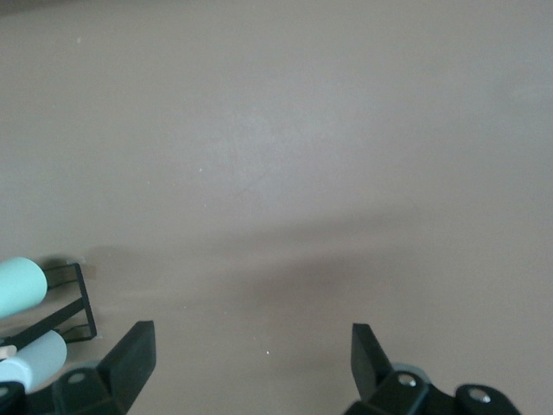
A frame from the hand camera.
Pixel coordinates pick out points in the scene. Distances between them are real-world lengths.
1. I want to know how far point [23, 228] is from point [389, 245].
Roughly 603 mm.
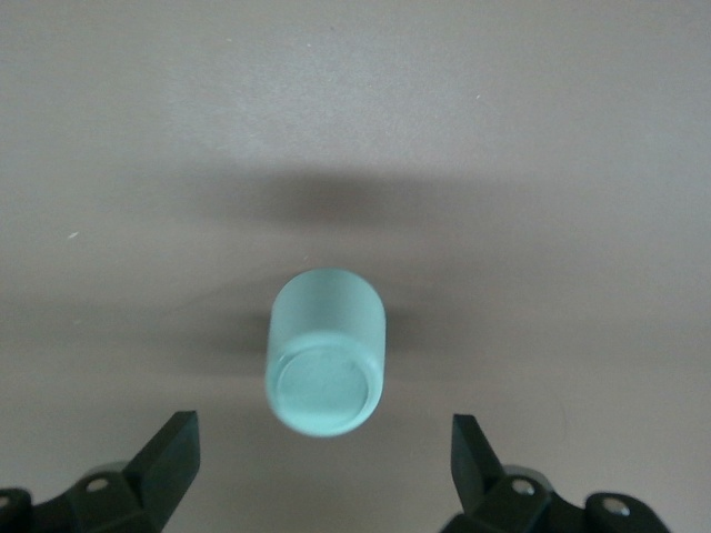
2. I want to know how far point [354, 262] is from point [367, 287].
Roughly 18 mm.
